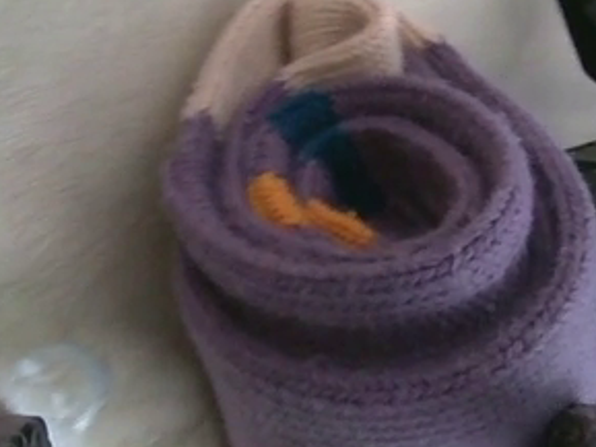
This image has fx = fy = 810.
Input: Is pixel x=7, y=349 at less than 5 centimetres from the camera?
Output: no
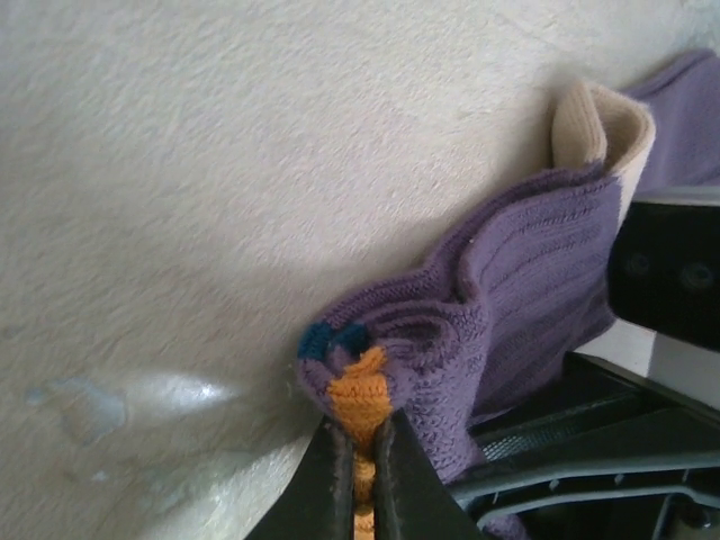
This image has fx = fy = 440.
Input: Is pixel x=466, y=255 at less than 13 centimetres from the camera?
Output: yes
